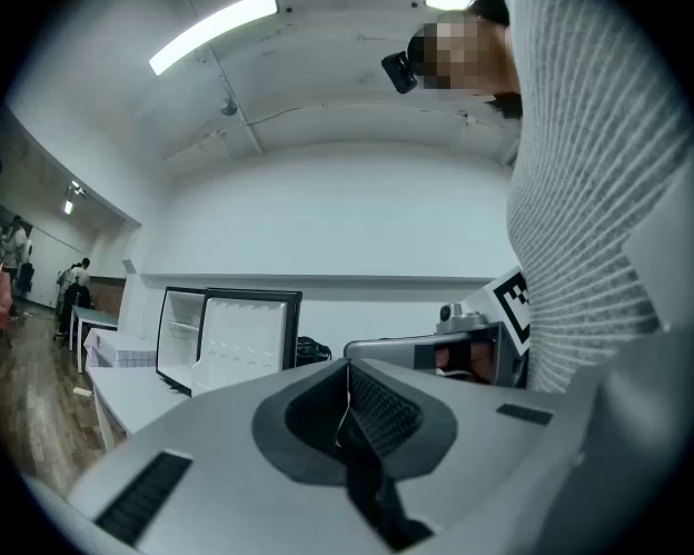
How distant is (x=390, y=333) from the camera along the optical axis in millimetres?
1218

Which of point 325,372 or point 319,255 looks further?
point 319,255

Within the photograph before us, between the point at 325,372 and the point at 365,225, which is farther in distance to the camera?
the point at 365,225

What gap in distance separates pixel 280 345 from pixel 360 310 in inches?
34.38

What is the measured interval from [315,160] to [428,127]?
1.287 meters

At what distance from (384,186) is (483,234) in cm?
98.7

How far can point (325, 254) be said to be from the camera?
4.036ft

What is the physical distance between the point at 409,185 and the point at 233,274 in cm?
174.1

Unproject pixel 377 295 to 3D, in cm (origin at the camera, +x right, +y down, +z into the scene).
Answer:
(23.8, 13.9, 129.0)

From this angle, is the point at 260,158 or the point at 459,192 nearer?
the point at 459,192

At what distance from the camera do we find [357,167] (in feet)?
4.812

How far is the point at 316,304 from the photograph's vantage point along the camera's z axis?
50.93 inches

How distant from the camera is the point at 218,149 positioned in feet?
4.965

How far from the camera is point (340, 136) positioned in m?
1.530

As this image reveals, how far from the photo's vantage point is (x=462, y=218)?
126.0 centimetres

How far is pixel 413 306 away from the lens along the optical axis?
1256 mm

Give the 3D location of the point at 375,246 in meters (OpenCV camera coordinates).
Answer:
(0.212, -0.233, 1.228)
